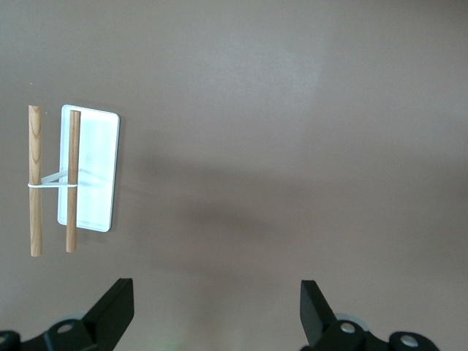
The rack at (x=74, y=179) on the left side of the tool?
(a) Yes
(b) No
(a)
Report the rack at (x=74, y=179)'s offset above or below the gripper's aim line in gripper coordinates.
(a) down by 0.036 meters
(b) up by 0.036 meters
(b)
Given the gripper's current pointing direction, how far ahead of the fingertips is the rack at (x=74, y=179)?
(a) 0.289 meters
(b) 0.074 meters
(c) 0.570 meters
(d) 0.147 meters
(a)
